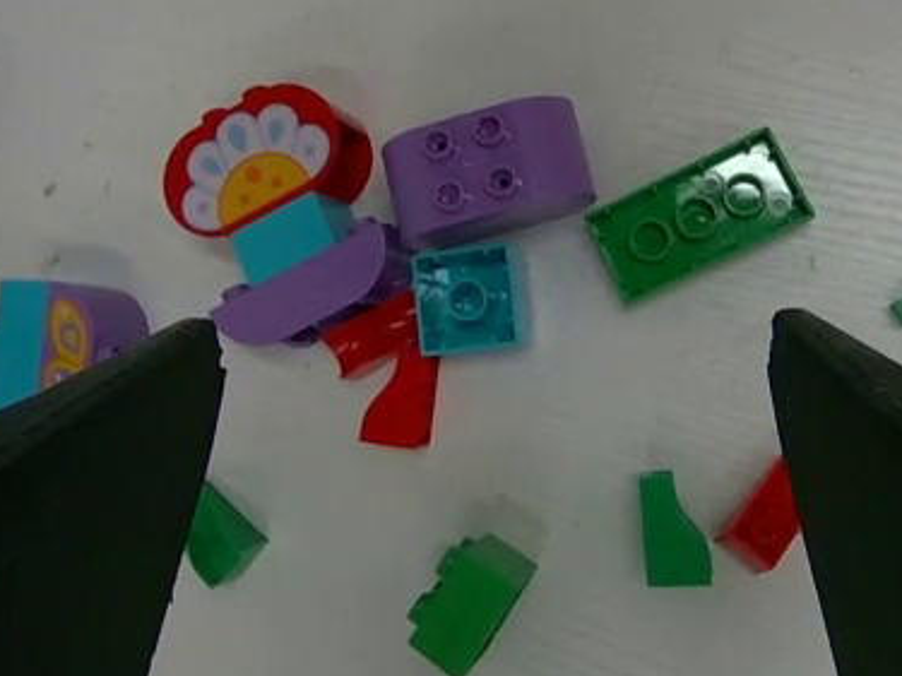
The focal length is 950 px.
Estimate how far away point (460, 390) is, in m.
0.312
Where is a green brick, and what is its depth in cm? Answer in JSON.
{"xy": [732, 198], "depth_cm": 29.4}
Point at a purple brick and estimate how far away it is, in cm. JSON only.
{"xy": [499, 169], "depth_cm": 27.8}
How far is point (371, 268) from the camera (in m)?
0.291
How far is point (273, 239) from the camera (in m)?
0.299
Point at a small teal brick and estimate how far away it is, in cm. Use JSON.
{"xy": [311, 222], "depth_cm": 29.7}
